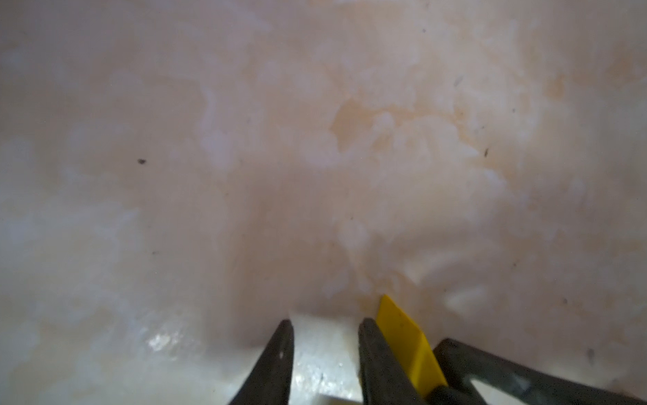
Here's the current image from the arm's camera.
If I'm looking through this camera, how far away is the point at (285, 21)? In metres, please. 0.087 m
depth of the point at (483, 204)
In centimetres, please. 11.5 cm
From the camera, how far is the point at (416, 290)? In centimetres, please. 11.0 cm
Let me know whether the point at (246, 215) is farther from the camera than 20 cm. No
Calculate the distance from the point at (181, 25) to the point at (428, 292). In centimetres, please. 14.3 cm
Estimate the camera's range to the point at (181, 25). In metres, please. 0.080 m
